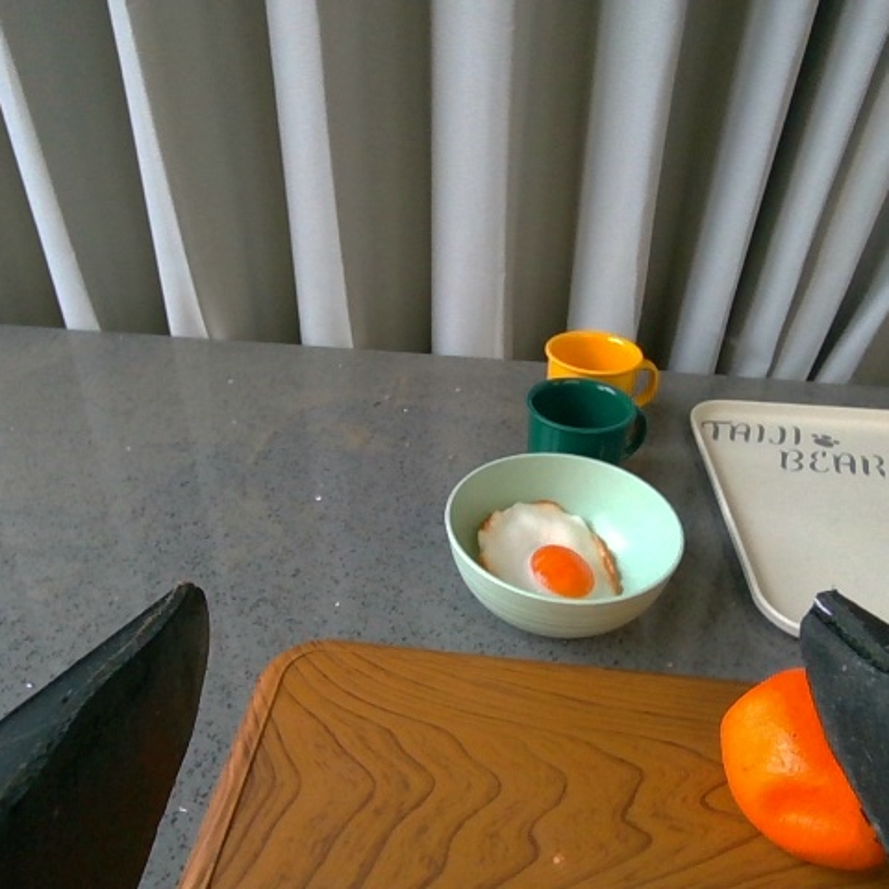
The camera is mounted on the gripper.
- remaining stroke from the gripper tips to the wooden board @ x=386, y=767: 136 millimeters.
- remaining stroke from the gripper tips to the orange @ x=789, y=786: 97 millimeters.
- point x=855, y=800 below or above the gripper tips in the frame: Below.
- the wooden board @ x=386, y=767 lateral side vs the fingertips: Left.
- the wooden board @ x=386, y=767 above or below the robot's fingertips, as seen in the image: Below.
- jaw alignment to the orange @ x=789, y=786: 124 millimeters right / 174 millimeters down.
